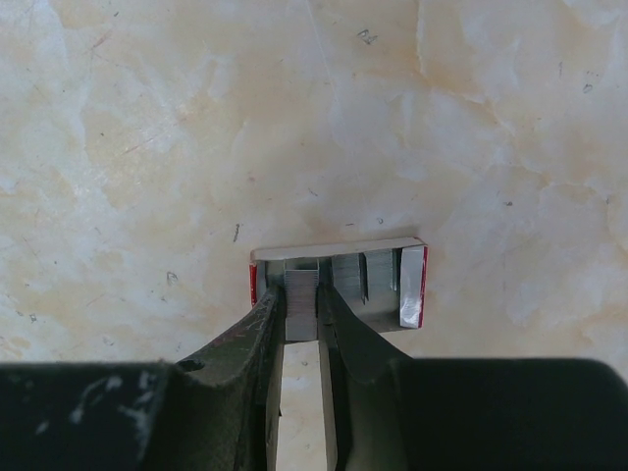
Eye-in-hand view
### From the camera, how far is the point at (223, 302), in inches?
Somewhere near 6.1 inches.

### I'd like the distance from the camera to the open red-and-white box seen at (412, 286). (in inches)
Around 6.3 inches.

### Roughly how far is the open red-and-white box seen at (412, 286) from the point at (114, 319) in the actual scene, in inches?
It comes to 4.8 inches.

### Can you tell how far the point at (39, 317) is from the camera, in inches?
Approximately 5.8 inches.

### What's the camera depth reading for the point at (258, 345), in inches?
3.4 inches from the camera.

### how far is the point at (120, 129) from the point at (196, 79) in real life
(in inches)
Best guess: 1.2 inches.

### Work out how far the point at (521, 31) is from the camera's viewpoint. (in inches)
Looks like 5.4 inches.

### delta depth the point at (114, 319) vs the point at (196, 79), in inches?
Depth difference is 0.9 inches.

